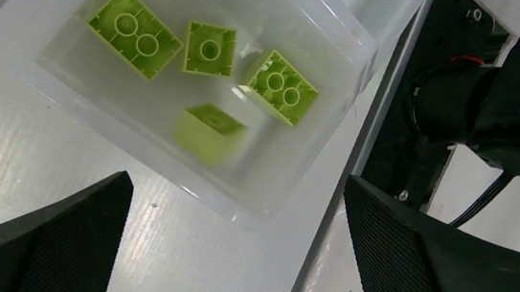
Looking at the lime green lego at column 125, row 25, how wide is it?
=> Approximately 3.0 centimetres.
Tell me if the lime green brick at column 211, row 42 is wider than 7 centimetres. Answer yes or no.
=> No
depth of the lime green lego at column 125, row 25
=> Looks like 21.4 centimetres.
